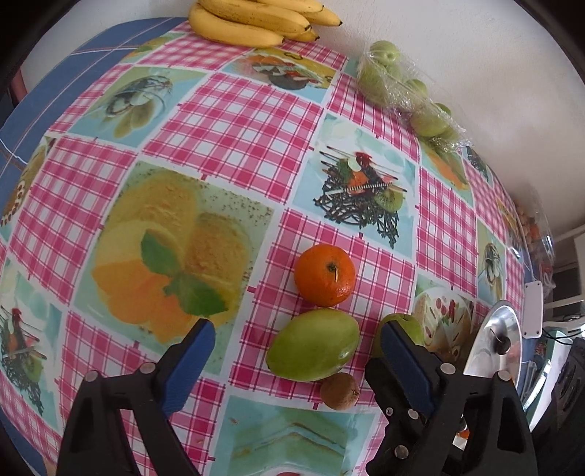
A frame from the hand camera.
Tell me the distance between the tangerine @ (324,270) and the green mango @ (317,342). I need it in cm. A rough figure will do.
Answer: About 4 cm apart.
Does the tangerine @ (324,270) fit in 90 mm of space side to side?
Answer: Yes
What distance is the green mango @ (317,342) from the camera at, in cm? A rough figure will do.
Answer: It's 11 cm away.
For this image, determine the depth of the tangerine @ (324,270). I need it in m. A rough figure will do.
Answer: Approximately 0.12 m.
